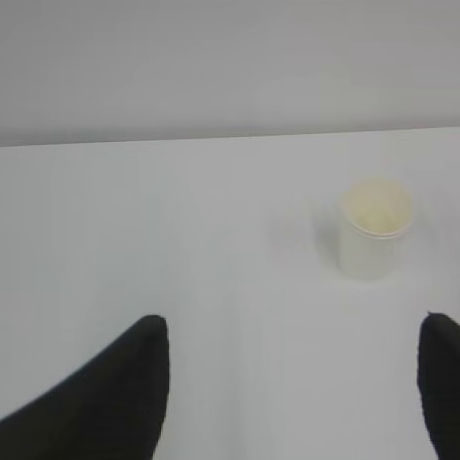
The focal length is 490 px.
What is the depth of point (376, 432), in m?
0.385
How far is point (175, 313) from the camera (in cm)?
44.9
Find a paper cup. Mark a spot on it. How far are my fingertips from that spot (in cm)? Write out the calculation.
Where the fingertips would meet: pixel (294, 351), depth: about 12.0 cm
Paper cup: pixel (377, 208), depth: about 46.0 cm
Ahead = object depth - fingertip depth = 46.0 - 12.0 = 34.0 cm
Right of the fingertips: about 8.4 cm
Down from the fingertips: about -4.5 cm
Straight-line distance = sqrt(ahead^2 + right^2 + down^2) = sqrt(34.0^2 + 8.4^2 + (-4.5)^2) = 35.3 cm
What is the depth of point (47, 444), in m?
0.068
